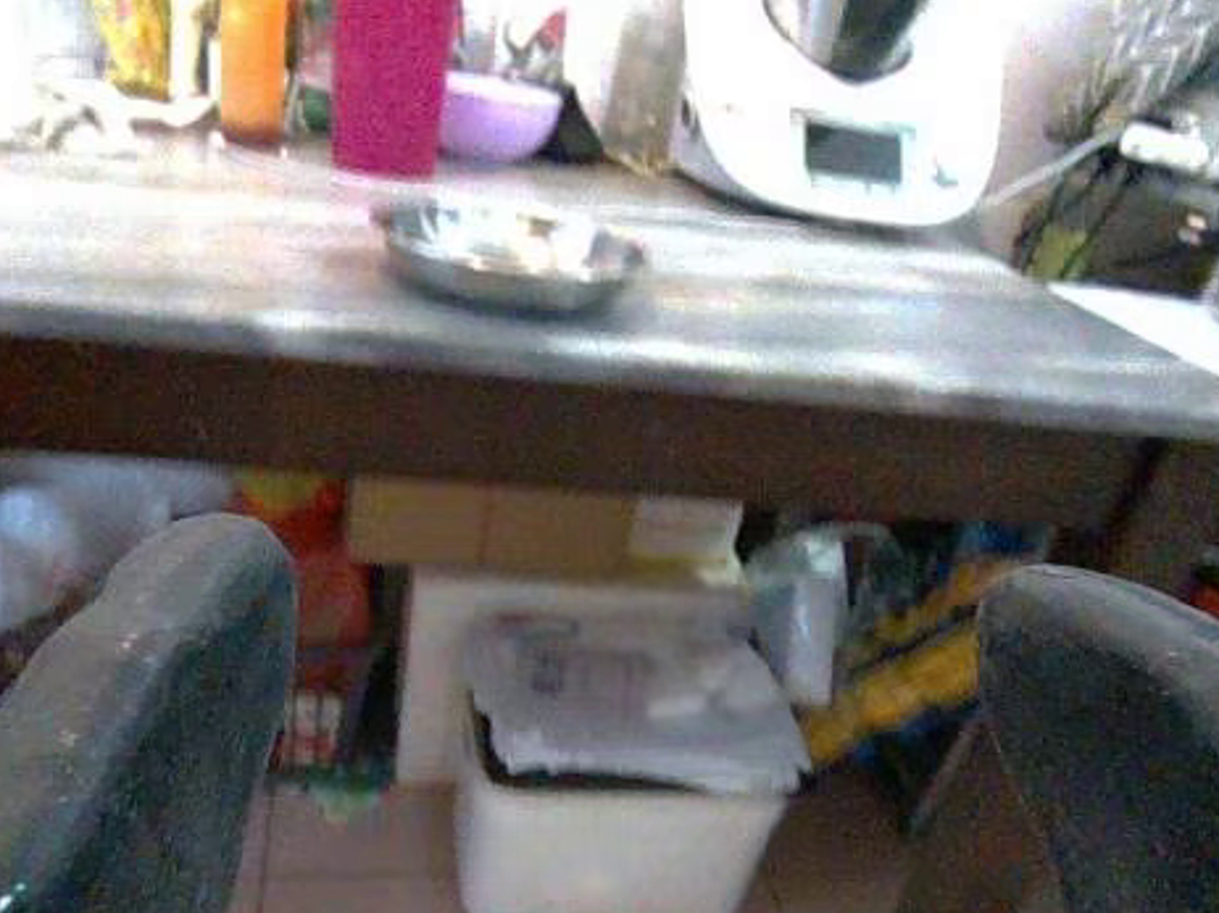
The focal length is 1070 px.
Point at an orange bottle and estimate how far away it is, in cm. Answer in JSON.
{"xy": [256, 40], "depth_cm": 80.3}
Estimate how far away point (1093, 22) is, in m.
1.142
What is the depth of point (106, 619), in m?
0.076
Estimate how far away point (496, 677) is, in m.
1.000
